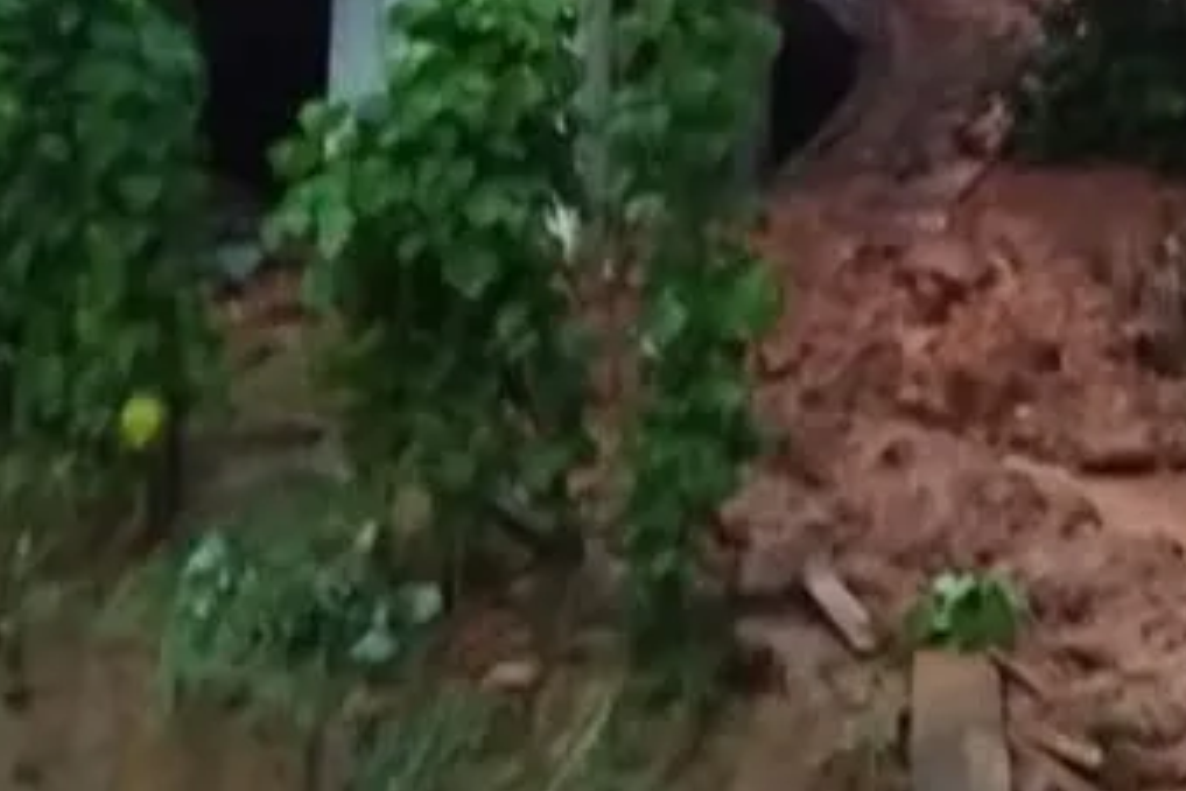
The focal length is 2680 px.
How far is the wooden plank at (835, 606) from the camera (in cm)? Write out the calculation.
Edges: (805, 561), (876, 652)
True span ~ 31.4 cm
Apparent span = sqrt((876 - 805)**2 + (652 - 561)**2) = 115 px
Distance = focal length * true span / apparent span = 2680 * 31.4 / 115 = 731.8 cm
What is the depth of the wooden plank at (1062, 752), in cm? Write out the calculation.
Edges: (1012, 727), (1102, 767)
True span ~ 24.7 cm
Apparent span = sqrt((1102 - 1012)**2 + (767 - 727)**2) = 98 px
Distance = focal length * true span / apparent span = 2680 * 24.7 / 98 = 675.5 cm
